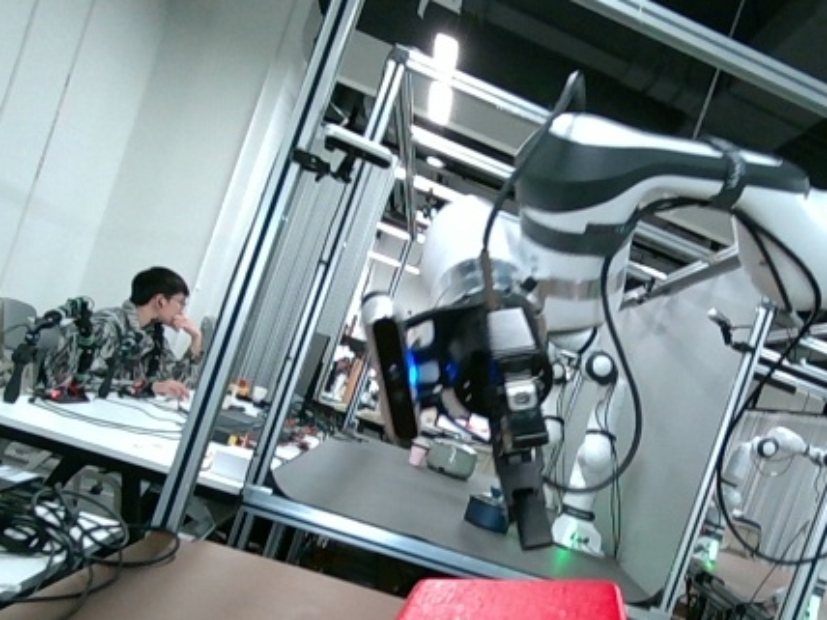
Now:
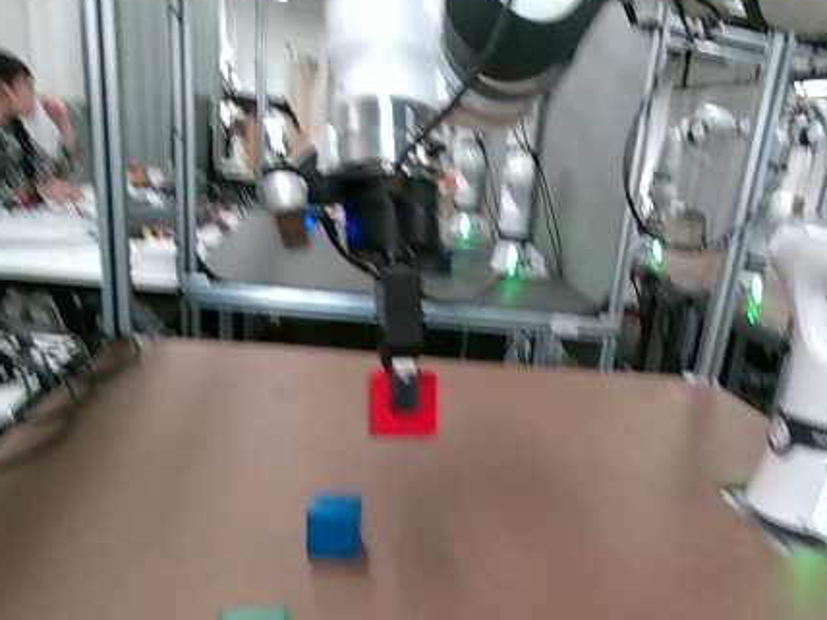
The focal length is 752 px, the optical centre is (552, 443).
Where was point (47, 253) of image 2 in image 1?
[135, 440]
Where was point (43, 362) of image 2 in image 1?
[79, 542]
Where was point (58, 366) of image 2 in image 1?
[92, 549]
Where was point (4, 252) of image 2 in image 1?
[98, 430]
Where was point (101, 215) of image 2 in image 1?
[192, 414]
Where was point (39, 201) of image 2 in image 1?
[149, 395]
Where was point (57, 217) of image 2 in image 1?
[158, 410]
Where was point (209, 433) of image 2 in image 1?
out of view
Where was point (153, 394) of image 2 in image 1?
[173, 598]
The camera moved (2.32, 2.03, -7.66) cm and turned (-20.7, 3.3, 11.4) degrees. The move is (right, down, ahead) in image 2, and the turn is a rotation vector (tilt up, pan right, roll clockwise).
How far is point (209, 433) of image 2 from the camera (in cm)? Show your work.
Same point in image 1: out of view, so can't triangulate
Depth ≈ 103.8 cm
